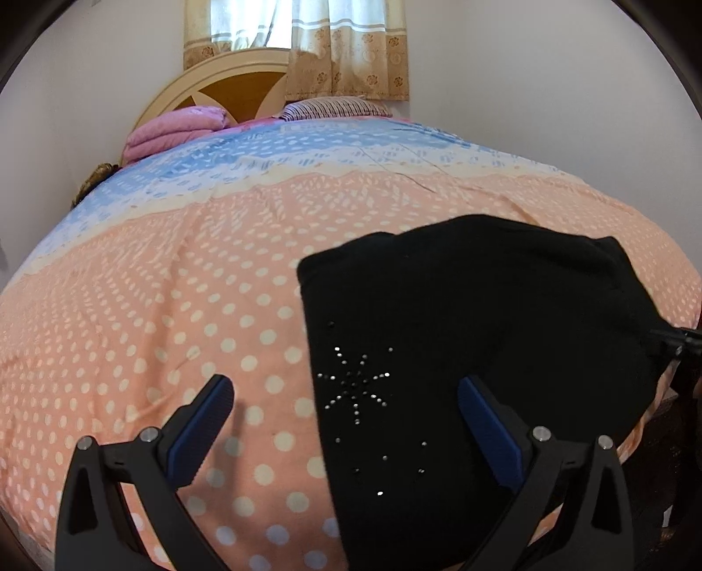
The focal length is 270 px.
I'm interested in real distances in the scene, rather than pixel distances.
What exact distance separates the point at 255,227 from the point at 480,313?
0.714 feet

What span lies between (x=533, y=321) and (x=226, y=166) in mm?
583

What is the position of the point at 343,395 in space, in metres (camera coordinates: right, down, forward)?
(0.000, 0.036, 0.102)

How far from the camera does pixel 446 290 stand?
11.6cm

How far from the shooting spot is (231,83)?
1.158m

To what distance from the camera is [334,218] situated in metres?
0.244

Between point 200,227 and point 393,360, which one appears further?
point 200,227

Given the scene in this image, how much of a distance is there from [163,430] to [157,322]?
0.119 metres

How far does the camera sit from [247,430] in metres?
0.112

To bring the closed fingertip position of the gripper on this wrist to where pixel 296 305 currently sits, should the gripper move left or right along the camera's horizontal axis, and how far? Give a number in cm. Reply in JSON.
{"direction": "left", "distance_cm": 2.9}

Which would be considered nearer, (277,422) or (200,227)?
(277,422)

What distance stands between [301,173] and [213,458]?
1.282 ft

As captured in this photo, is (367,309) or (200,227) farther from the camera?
(200,227)

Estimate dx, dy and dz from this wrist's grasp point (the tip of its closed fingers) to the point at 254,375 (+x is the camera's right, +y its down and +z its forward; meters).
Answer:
(-0.046, 0.003, 0.001)

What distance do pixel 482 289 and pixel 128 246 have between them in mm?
381

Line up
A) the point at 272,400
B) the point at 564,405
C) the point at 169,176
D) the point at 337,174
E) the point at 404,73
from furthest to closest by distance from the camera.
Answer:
the point at 404,73 → the point at 169,176 → the point at 337,174 → the point at 272,400 → the point at 564,405

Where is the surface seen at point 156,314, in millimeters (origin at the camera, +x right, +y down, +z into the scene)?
(-135, 9, 160)

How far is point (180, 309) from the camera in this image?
0.168 metres

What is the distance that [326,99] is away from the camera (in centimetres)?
125.3

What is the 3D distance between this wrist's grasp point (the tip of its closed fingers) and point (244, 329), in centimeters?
6.4

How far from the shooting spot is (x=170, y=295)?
18.1 centimetres

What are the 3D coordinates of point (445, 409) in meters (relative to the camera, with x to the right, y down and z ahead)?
(0.040, 0.042, 0.095)

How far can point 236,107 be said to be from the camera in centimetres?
128.4

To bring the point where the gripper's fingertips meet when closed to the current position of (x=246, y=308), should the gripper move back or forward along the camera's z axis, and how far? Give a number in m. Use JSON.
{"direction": "forward", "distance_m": 0.032}

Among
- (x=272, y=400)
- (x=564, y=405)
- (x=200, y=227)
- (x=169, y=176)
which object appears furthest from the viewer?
(x=169, y=176)

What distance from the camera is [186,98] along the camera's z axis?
1.116 meters

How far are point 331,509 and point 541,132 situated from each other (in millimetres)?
1817
